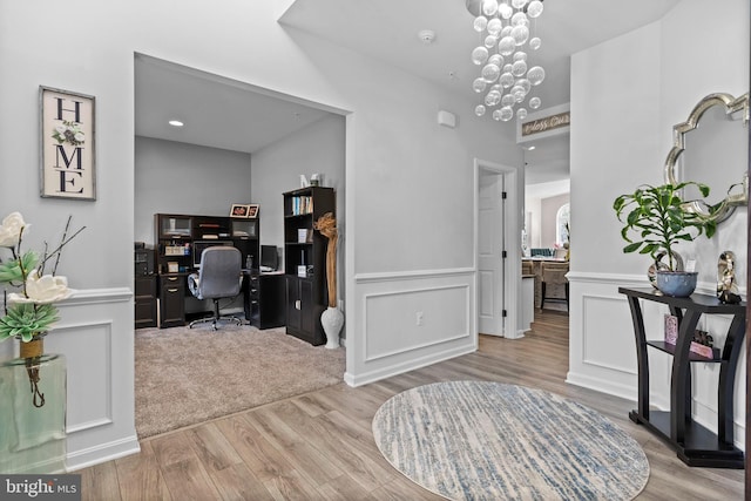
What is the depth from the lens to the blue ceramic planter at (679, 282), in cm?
216.6
